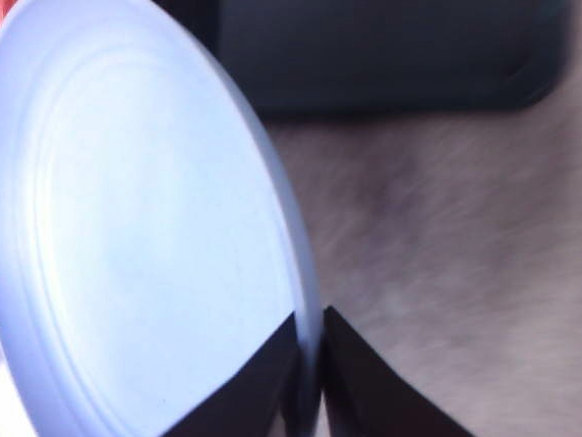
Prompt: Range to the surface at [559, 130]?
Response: I'd say 176 millimetres.

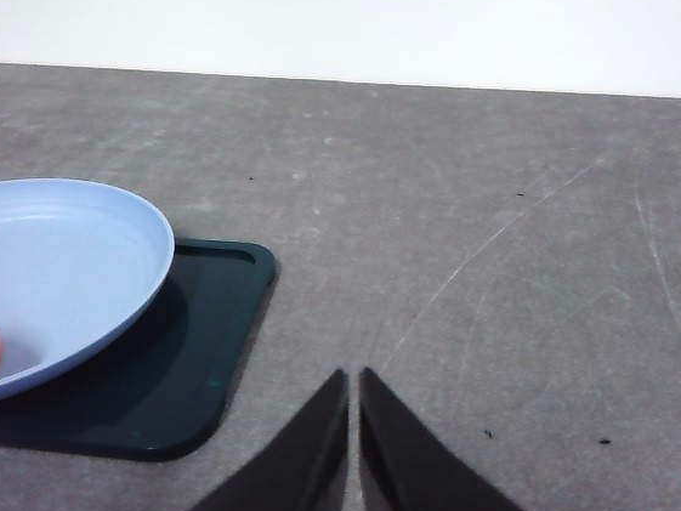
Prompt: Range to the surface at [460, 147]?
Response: I'd say 540 millimetres.

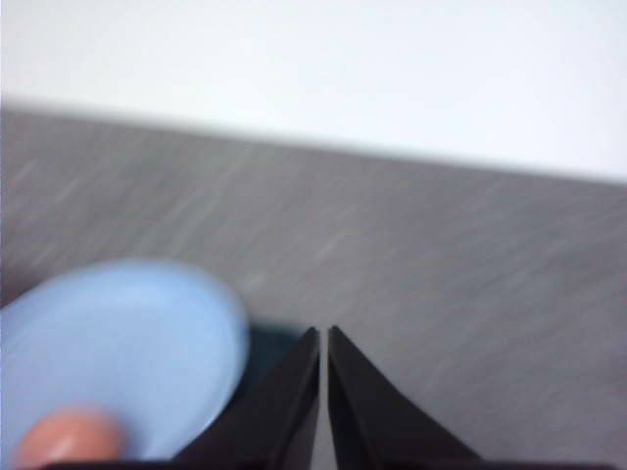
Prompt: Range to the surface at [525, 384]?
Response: I'd say 382 millimetres.

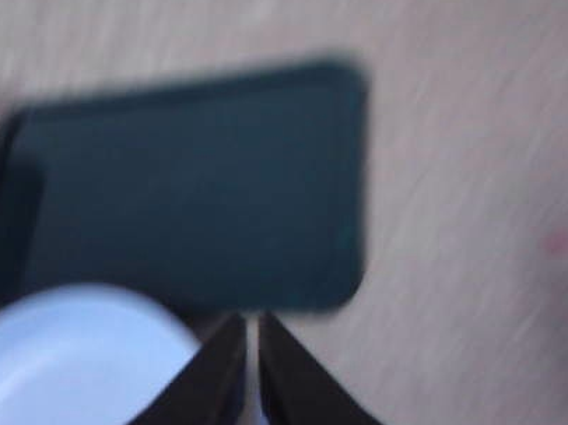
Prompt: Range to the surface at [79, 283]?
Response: I'd say 360 millimetres.

